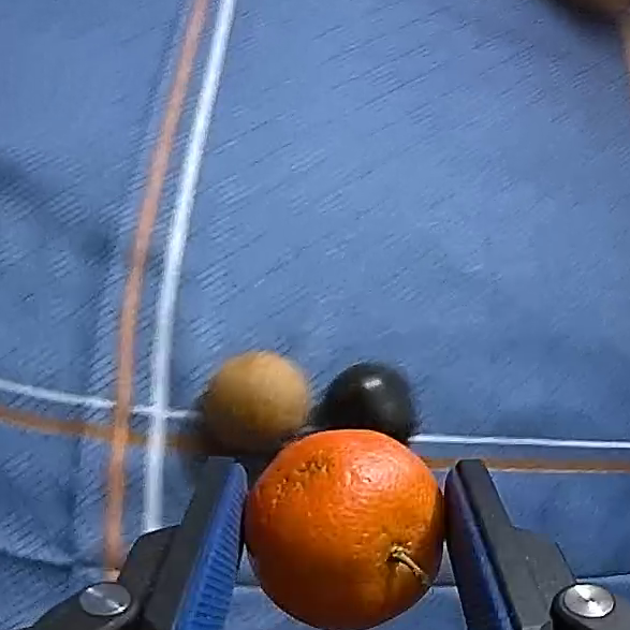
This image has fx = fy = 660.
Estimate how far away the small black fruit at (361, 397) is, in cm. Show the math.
Real span ≈ 2.5 cm
Edge pixels: (321, 391), (414, 406)
Span in the image = √((414 - 321)² + (406 - 391)²) = 94 px
Distance = focal length × real span / span in the image = 660 × 2.5 / 94 = 17.6 cm
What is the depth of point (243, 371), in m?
0.162
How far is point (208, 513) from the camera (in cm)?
9.7
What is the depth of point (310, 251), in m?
0.198
